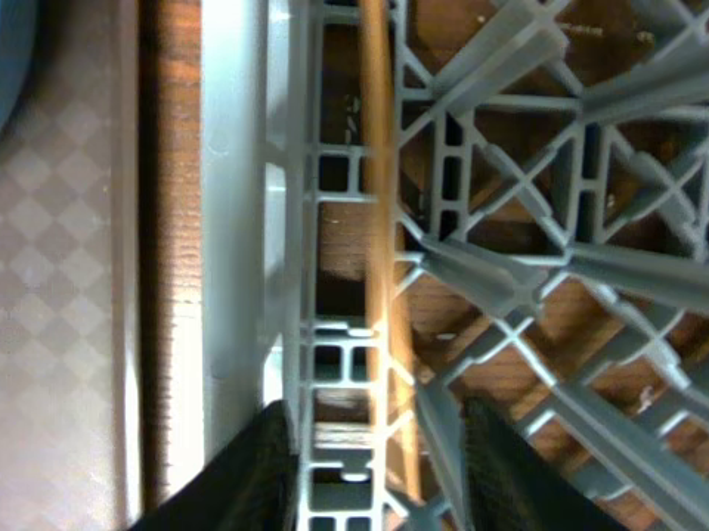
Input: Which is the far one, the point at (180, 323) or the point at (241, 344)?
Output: the point at (180, 323)
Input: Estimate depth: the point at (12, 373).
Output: ~7.2 in
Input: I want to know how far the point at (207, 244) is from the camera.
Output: ~3.3 in
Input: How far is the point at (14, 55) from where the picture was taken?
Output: ~5.6 in
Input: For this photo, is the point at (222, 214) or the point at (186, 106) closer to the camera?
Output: the point at (222, 214)
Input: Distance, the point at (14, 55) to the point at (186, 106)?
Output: ~2.0 in
